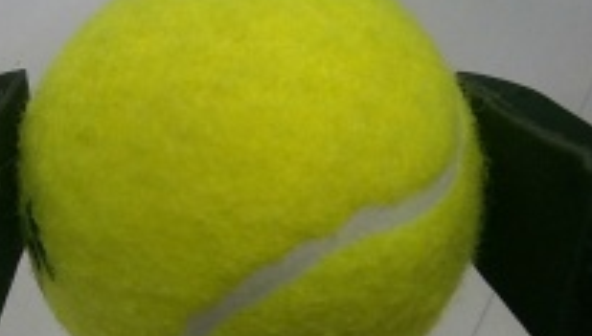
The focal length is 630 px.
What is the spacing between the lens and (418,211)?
0.065m

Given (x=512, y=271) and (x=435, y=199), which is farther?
(x=512, y=271)

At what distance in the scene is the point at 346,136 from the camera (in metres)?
0.059

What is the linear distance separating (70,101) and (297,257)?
29mm

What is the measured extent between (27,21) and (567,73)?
0.740 feet

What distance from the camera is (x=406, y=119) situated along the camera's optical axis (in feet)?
0.209

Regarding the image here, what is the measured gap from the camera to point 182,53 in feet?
0.196

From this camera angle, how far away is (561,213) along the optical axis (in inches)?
3.40

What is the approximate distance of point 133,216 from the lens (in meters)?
0.058

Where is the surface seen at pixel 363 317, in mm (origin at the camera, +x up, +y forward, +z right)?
(-15, 64, 6)

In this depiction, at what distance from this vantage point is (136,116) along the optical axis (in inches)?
2.30

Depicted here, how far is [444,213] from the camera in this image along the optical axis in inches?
2.68

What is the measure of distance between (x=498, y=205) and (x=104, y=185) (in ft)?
0.205

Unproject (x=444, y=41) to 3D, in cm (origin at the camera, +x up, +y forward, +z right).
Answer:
(5.3, 27.7, 6.1)

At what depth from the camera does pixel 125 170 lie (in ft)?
0.191

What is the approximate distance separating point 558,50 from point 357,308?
0.865 ft

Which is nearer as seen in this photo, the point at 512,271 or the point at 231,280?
the point at 231,280

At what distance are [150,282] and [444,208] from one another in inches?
1.23

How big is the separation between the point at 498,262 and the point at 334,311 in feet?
0.150

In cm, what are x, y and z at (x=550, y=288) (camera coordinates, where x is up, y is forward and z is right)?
(-1.6, 8.9, 3.3)

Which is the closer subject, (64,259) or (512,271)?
(64,259)
